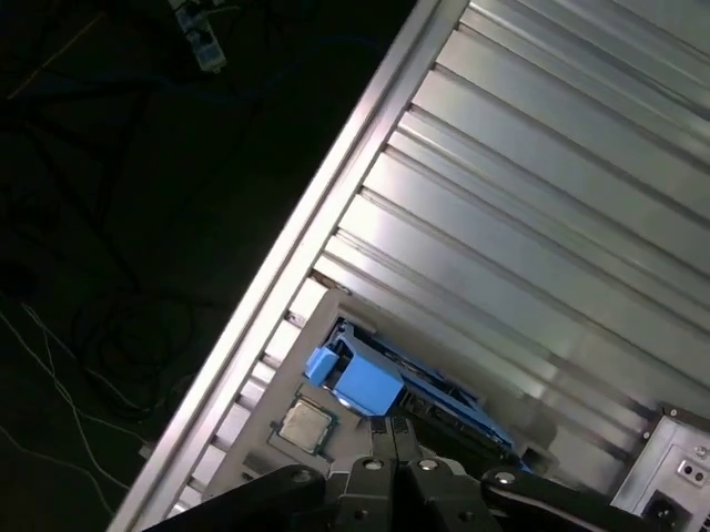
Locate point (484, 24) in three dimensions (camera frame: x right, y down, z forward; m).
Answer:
(0.108, -0.207, 0.364)

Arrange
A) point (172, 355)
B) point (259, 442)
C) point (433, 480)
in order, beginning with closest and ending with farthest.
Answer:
point (433, 480)
point (259, 442)
point (172, 355)

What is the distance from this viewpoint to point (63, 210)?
1.203 meters

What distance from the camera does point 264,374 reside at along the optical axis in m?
0.360

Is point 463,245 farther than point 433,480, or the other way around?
point 463,245

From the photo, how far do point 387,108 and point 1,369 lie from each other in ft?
4.543

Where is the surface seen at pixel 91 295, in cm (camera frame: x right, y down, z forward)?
(-72.9, 6.5, 120.4)

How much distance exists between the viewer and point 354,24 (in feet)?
4.012

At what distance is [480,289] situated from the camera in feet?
1.183

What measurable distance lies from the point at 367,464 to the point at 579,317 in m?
0.306

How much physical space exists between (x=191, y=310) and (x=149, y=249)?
0.205 meters

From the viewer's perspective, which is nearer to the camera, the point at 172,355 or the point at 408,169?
the point at 408,169

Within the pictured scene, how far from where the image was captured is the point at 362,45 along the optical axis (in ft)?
4.009

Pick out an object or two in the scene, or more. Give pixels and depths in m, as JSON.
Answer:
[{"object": "disk", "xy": [373, 382], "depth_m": 0.200}, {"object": "grey holder", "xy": [316, 323], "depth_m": 0.352}, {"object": "table", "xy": [531, 222], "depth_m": 0.361}]

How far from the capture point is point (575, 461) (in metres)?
0.356

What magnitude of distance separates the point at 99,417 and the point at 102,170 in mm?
686

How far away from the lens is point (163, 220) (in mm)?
1204

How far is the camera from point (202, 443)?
1.177 feet
